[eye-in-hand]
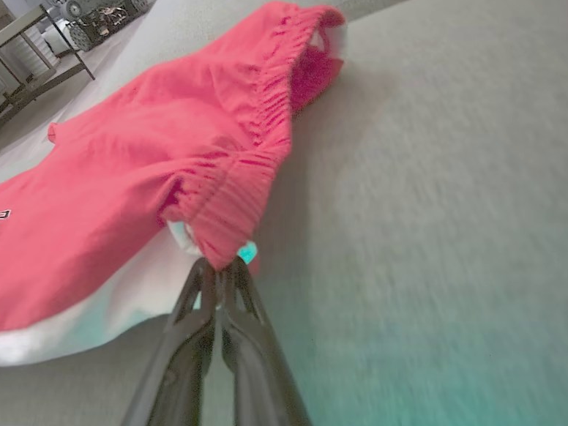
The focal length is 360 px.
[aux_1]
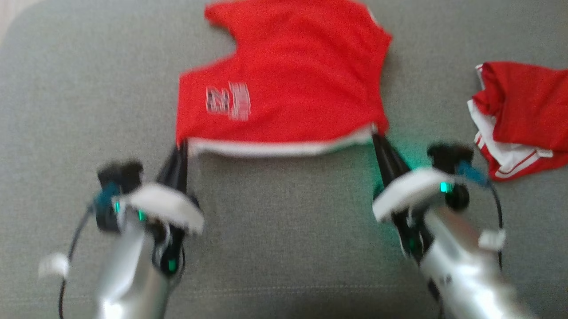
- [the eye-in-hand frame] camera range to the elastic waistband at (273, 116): 0.164m
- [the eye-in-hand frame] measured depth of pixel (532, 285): 0.112m
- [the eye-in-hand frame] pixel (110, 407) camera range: 0.124m
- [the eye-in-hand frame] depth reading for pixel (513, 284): 0.114m
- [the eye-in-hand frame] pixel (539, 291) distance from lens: 0.110m
